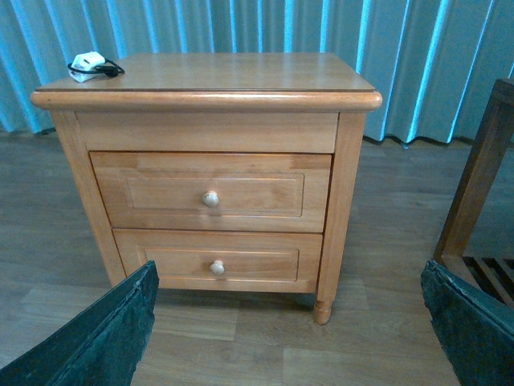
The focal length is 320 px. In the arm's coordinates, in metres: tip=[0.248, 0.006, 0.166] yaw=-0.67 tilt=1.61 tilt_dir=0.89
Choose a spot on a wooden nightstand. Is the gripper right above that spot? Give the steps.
Wooden nightstand: pixel (213, 161)
Spot straight below the gripper: below the picture
Gap right in the picture: about -0.077 m
Gap up in the picture: about 0.373 m
Picture right, in the arm's axes = (cos(yaw), sin(yaw)) = (cos(-0.67), sin(-0.67)) = (0.784, -0.621)
Picture up, in the arm's axes = (-sin(yaw), cos(yaw)) = (0.621, 0.784)
Move = gap right * picture right + gap up * picture up = -0.077 * (0.784, -0.621) + 0.373 * (0.621, 0.784) = (0.171, 0.340) m
New position = tip + move = (0.248, 0.006) + (0.171, 0.340) = (0.419, 0.346) m
Length of the move = sqrt(0.171^2 + 0.340^2) = 0.381 m
Lined up (within 0.02 m)? 0.381 >= 0.02, so no
